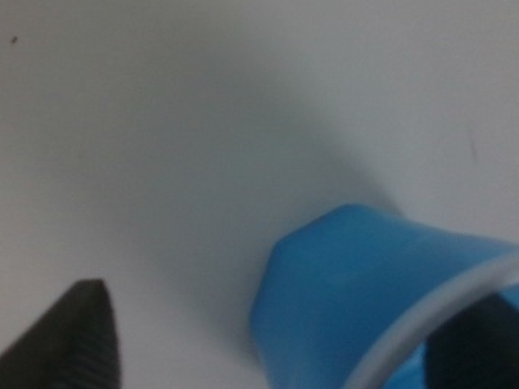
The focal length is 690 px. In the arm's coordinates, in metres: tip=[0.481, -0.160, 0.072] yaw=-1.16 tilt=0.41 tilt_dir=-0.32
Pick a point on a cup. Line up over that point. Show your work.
Cup: pixel (378, 296)
Spot straight below the gripper: (228, 265)
Offset right in the image ≈ 0.021 m
Offset up in the image ≈ 0.000 m
Image right, in the arm's axes = (cos(yaw), sin(yaw)) = (cos(-1.16), sin(-1.16)) = (0.399, -0.917)
Image up, in the arm's axes = (-sin(yaw), cos(yaw)) = (0.917, 0.399)
Move = offset right × image right + offset up × image up = 0.021 × (0.399, -0.917) + 0.000 × (0.917, 0.399) = (0.008, -0.019) m
Target = tip + move = (0.481, -0.160) + (0.008, -0.019) = (0.489, -0.179) m
Distance to move = √(0.008² + (-0.019)²) = 0.021 m
Lined up to begin with (within 0.02 m)? 0.021 ≥ 0.02, so no
